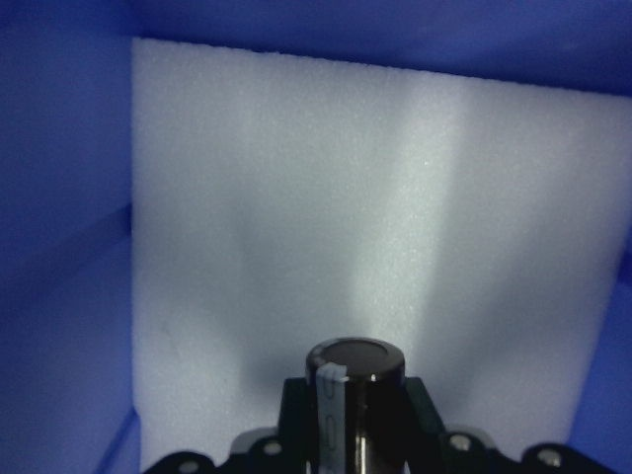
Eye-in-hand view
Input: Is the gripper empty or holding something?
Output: The gripper is holding a shiny, dark cylindrical object.
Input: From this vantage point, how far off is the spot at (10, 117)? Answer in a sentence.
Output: Looking through the camera, the spot at (10, 117) is about 11.1 centimeters away.
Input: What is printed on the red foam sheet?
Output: The foam sheet is white, not red, and nothing is printed on it.
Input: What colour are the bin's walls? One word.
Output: Blue
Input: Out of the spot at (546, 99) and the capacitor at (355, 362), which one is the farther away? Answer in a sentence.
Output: Between the capacitor at (355, 362) and the spot at (546, 99), the one that lies farther from the camera is the spot at (546, 99).
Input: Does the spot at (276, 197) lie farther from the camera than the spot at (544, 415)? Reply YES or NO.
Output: NO
